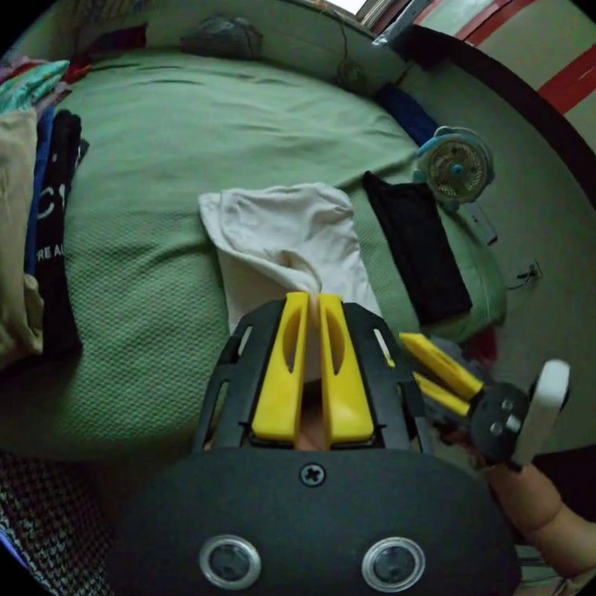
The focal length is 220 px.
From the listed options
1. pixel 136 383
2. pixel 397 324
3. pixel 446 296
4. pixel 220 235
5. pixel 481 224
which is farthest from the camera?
pixel 481 224

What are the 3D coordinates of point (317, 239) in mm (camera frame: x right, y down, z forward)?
(39, -118, 441)

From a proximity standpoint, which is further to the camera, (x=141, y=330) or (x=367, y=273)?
(x=367, y=273)

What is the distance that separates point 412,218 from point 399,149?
621mm

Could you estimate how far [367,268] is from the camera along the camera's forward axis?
488 millimetres

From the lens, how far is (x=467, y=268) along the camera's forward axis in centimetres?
73.4

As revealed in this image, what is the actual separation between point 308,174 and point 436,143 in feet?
2.19

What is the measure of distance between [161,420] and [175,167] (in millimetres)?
473

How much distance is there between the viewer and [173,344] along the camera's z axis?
0.984 feet

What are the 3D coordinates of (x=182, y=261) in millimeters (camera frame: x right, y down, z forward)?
(-195, -62, 344)

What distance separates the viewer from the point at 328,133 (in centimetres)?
69.4

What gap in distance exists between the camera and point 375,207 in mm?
569

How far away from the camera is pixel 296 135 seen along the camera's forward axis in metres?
0.60

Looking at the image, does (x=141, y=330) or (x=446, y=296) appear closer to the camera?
(x=141, y=330)

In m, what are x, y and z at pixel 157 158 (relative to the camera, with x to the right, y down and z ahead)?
(-0.311, -0.303, 0.376)

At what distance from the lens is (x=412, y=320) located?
0.48m

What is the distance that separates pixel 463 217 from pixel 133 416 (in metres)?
1.43

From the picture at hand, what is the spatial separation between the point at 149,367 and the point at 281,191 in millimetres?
397

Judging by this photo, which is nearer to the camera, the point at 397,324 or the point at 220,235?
the point at 220,235

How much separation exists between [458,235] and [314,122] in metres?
0.77

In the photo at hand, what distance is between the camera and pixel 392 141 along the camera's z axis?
0.96 meters

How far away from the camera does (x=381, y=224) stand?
556mm

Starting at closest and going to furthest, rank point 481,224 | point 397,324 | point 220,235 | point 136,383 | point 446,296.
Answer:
point 136,383 → point 220,235 → point 397,324 → point 446,296 → point 481,224
